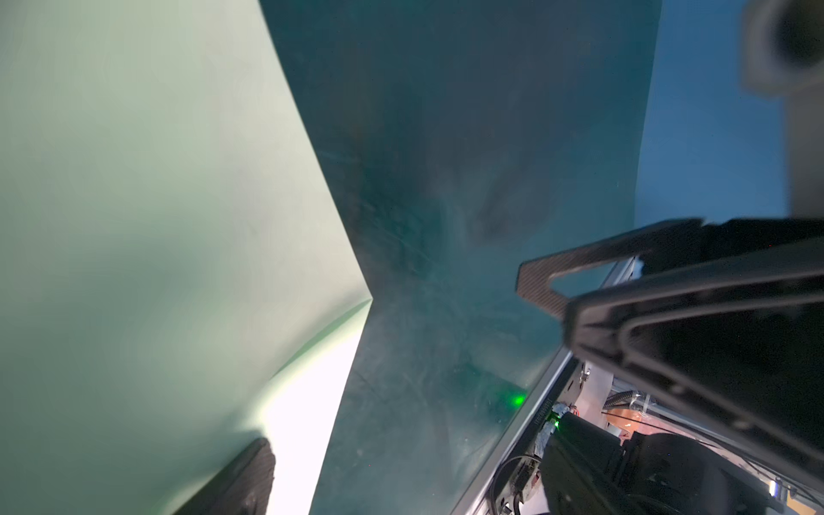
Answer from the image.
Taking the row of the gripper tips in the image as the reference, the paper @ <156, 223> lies above it.
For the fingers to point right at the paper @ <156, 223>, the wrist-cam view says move up.
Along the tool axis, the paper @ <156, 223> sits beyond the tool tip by 0.2 inches.
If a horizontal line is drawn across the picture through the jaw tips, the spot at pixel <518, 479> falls below it.
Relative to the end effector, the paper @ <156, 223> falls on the left.
